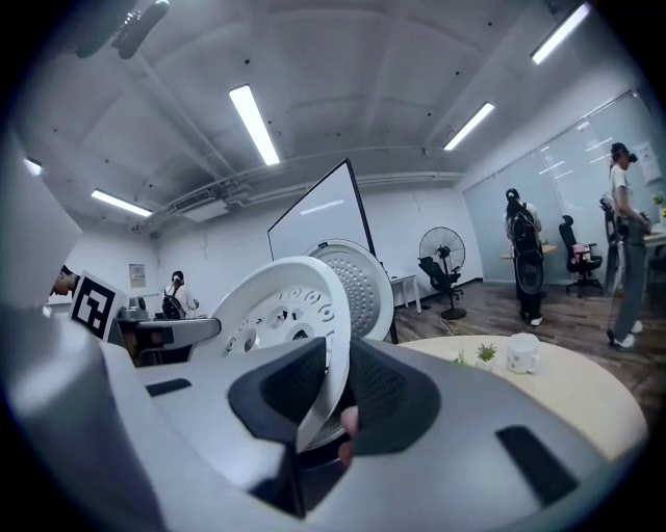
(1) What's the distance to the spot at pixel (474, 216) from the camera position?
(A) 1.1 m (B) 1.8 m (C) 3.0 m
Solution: (C)
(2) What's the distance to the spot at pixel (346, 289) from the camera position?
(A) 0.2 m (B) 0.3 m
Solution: (B)
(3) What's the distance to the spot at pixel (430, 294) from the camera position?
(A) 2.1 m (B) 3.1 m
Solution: (B)
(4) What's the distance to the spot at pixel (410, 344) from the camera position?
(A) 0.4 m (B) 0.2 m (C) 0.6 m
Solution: (C)
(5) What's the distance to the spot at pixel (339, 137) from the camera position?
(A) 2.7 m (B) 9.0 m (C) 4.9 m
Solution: (A)
